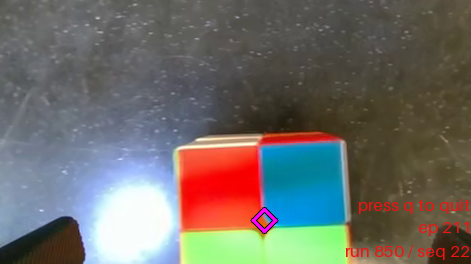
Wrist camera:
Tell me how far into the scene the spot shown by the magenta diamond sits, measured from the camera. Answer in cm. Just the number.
10.5
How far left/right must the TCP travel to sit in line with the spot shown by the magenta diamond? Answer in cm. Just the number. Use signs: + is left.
-0.2
